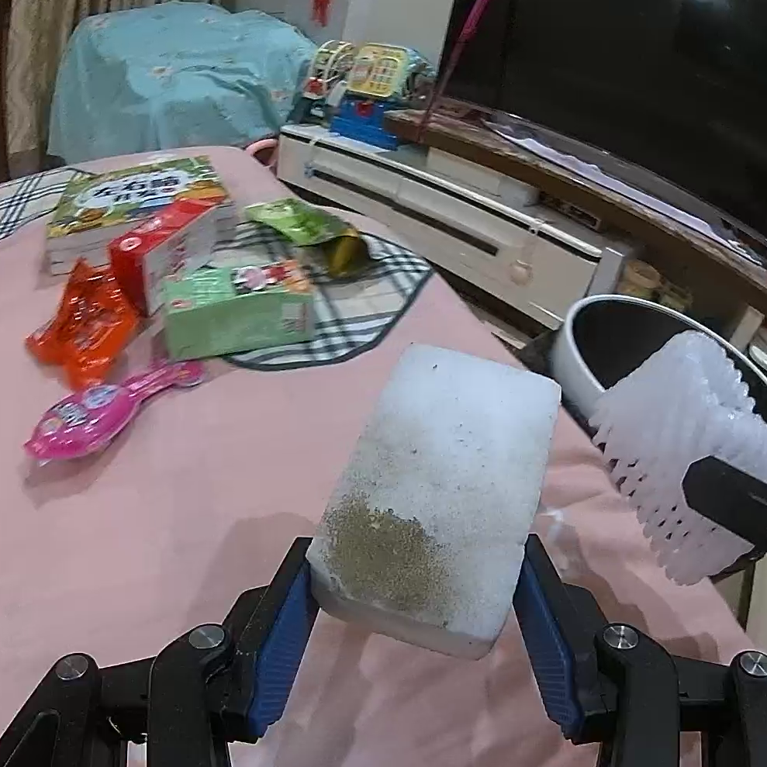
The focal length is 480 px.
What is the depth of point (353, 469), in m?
0.112
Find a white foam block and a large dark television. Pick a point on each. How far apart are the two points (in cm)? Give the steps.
White foam block: at (416, 554), depth ≈ 10.0 cm
Large dark television: at (652, 47), depth ≈ 77.0 cm
Offset in the image plane ≈ 110.4 cm
Depth offset = 77.0 - 10.0 = 67.0 cm
Straight-line distance = √(offset in the image plane² + depth offset²) = √(110.4² + 67.0²) = 129.1 cm
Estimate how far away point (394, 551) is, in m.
0.100
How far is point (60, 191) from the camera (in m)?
0.382
